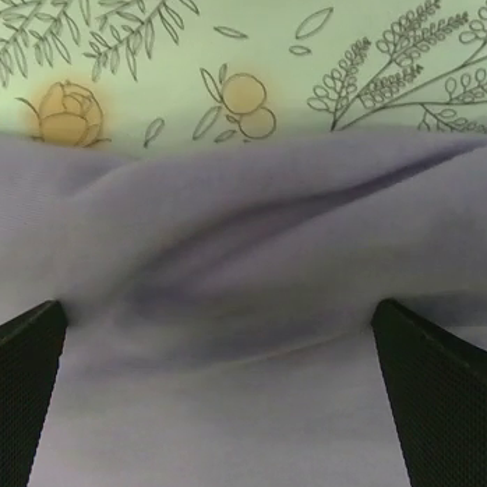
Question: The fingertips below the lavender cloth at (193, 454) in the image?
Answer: no

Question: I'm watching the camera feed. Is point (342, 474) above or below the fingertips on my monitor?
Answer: below

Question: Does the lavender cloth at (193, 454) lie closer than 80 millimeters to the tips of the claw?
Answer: yes

